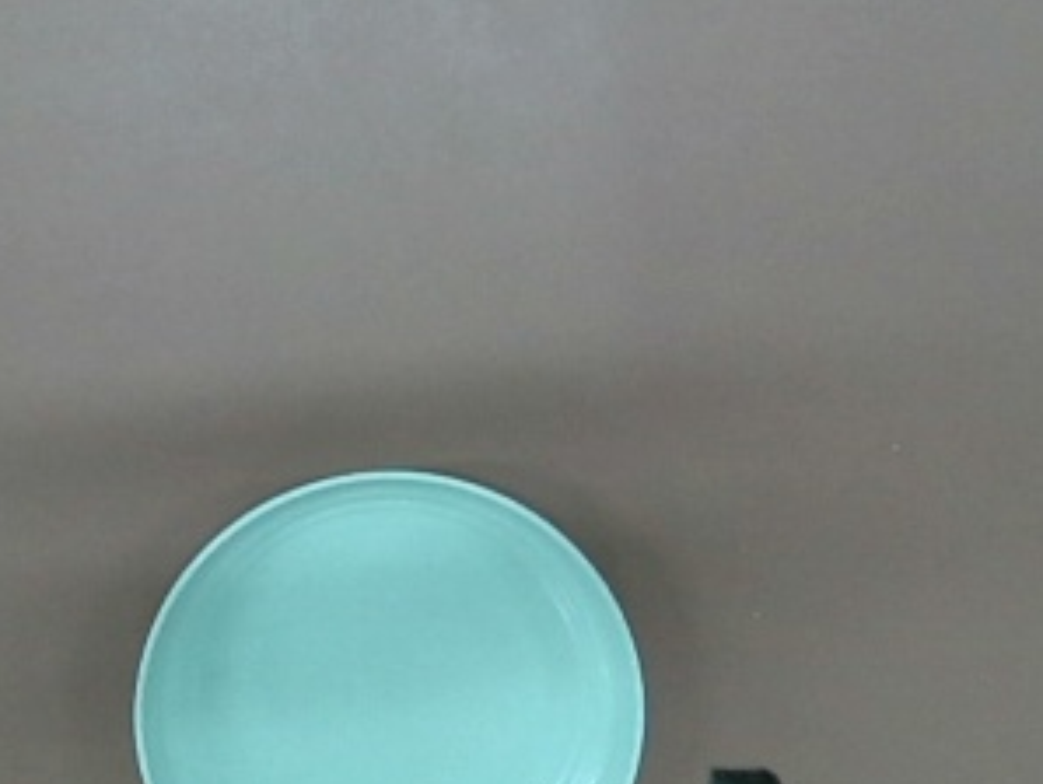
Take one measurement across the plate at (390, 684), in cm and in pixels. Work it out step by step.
Actual size ≈ 19.6 cm
Opposite edges: (138, 715), (642, 715)
Apparent size = 642 - 138 = 504 px
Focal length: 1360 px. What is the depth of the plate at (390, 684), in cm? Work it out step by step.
Depth = focal length * actual size / apparent size = 1360 * 19.6 / 504 = 52.9 cm
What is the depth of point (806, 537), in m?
0.547
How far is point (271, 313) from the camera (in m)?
0.532
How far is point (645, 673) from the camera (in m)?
0.551
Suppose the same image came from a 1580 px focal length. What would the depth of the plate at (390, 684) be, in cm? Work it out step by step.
Depth = focal length * actual size / apparent size = 1580 * 19.6 / 504 = 61.4 cm
